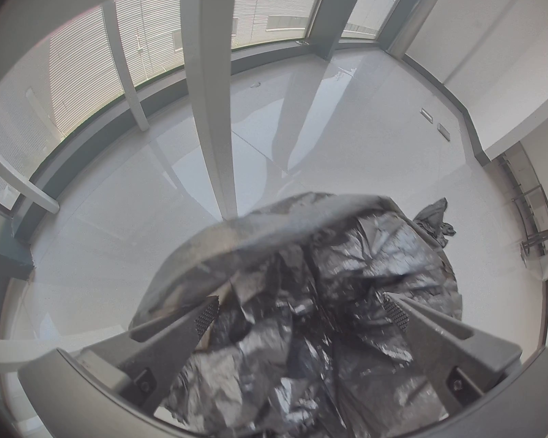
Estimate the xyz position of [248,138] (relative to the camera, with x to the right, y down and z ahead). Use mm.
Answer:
(-72, -219, 454)

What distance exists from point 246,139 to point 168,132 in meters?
0.22

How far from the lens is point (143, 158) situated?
1.264 ft

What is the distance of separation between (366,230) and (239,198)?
12.43 inches

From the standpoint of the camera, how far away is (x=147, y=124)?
0.41m

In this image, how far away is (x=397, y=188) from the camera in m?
0.48

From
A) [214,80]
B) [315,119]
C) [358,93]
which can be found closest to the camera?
[214,80]

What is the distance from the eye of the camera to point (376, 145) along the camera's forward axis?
53.5cm

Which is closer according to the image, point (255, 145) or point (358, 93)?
point (255, 145)

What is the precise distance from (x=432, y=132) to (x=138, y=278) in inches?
54.62

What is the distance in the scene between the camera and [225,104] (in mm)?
134

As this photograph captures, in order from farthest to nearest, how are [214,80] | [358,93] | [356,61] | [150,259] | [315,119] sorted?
1. [356,61]
2. [358,93]
3. [315,119]
4. [150,259]
5. [214,80]

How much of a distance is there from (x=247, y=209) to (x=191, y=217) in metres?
0.12

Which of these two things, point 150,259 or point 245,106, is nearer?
point 150,259

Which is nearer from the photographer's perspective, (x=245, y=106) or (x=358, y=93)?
(x=245, y=106)

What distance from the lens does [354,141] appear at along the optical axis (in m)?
0.52

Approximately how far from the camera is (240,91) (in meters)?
0.52

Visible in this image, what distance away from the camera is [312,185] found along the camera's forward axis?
1.430 ft

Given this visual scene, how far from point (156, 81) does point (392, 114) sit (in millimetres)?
965

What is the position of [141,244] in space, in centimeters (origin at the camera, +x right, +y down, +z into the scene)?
(-27.5, 5.5, 32.2)

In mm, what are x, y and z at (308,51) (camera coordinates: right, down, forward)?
(153, -883, 683)

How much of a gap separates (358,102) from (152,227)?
850mm

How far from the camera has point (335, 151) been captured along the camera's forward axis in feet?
1.60
